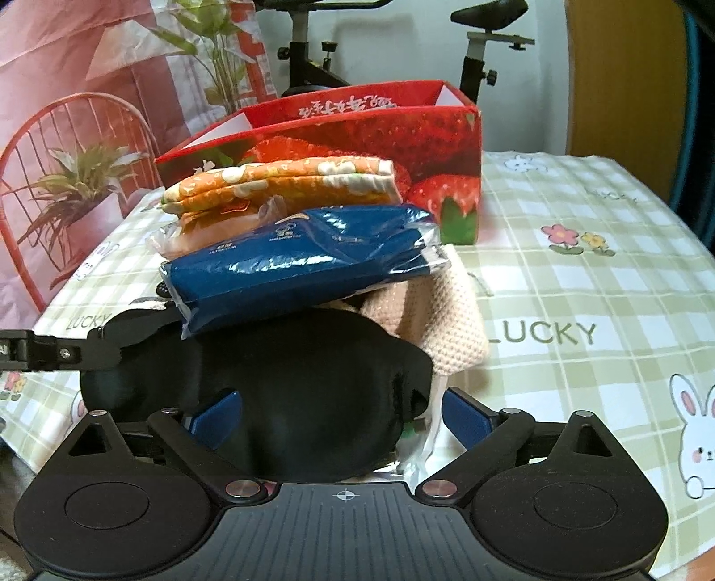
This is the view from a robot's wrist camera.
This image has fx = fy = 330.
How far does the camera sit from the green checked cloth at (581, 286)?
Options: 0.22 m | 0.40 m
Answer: 0.22 m
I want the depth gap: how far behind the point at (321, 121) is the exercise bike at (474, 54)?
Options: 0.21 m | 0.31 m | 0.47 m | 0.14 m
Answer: 0.47 m
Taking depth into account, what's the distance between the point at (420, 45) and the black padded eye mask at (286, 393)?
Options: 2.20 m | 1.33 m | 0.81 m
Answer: 1.33 m
